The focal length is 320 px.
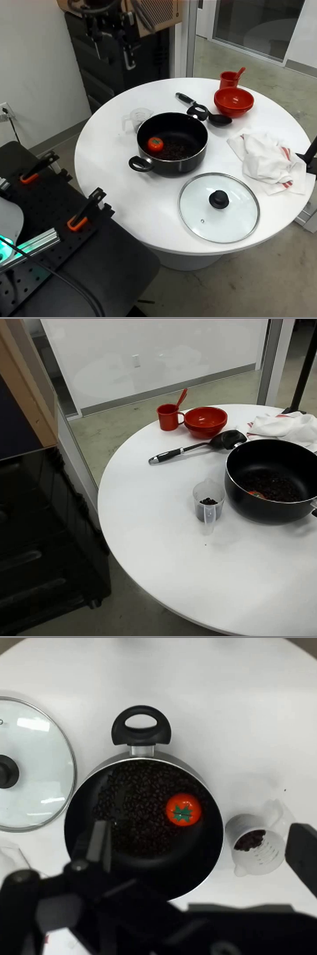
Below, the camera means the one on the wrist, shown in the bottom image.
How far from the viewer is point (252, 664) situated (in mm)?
509

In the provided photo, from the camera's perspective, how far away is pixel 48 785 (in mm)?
588

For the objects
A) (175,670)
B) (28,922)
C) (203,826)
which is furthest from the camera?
(203,826)

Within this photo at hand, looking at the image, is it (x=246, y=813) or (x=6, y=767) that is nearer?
(x=6, y=767)

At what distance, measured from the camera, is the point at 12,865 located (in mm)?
631

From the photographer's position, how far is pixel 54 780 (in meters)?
0.584

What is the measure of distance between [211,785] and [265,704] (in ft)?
0.513

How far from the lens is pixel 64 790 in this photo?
59.0 cm

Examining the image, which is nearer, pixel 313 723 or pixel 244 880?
pixel 313 723

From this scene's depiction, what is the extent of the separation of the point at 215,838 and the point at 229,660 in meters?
0.283

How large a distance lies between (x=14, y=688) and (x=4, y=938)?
546mm

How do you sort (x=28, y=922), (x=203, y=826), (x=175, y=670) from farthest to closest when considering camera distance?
(x=203, y=826)
(x=175, y=670)
(x=28, y=922)

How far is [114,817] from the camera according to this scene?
1.958 ft

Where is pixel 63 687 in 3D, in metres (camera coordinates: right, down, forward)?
(-0.159, -0.184, 0.532)

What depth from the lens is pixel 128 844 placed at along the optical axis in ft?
2.005

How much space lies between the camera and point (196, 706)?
53.6 centimetres

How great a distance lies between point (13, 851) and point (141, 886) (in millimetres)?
616

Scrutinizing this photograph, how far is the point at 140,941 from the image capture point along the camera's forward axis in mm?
82

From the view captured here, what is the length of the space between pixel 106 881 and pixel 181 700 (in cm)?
47.0

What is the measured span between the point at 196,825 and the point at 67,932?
0.378m

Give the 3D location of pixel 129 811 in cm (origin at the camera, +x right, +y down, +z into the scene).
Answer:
(-5.4, 2.8, 59.2)

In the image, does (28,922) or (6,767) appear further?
(6,767)

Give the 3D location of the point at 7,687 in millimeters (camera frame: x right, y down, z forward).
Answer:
(-258, -186, 534)
